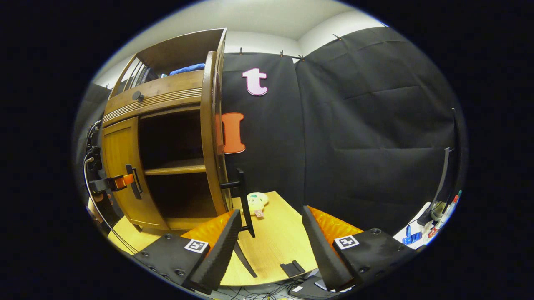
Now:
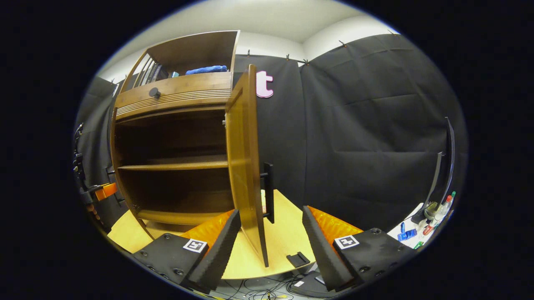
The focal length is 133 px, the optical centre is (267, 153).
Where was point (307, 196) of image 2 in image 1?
[307, 197]
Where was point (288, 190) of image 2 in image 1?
[287, 192]
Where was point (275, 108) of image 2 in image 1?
[270, 105]
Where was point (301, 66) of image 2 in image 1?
[296, 62]
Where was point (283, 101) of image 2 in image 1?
[279, 98]
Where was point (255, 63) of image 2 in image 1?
[247, 60]
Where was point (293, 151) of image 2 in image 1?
[291, 151]
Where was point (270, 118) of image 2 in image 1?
[265, 116]
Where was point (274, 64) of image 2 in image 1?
[267, 61]
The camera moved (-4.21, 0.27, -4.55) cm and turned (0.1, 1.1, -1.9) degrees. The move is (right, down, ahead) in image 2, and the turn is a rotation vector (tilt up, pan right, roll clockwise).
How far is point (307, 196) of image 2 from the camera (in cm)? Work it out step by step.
In image 1: (307, 197)
Lens distortion: too large to triangulate
Estimated depth ≈ 102.6 cm
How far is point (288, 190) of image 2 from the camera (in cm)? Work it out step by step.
In image 1: (287, 192)
Lens distortion: too large to triangulate
Estimated depth ≈ 95.2 cm
